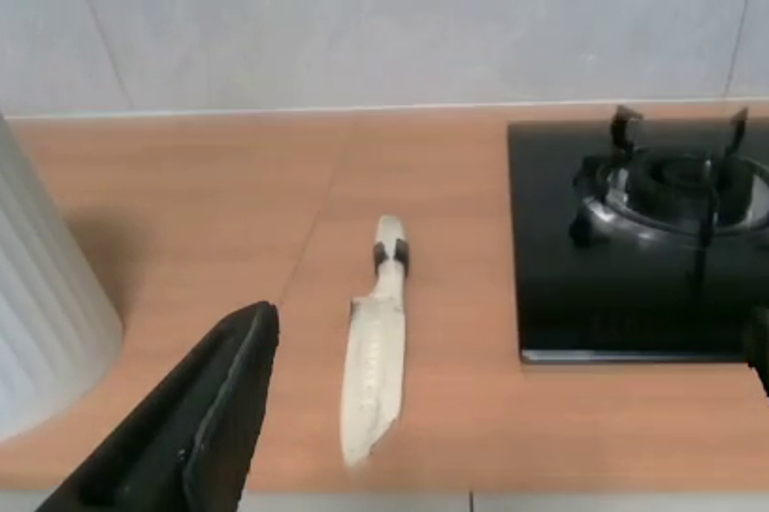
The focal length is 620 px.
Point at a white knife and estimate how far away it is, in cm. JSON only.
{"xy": [374, 364], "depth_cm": 40.3}
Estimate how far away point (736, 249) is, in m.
0.50
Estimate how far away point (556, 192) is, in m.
0.56
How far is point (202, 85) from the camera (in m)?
0.79
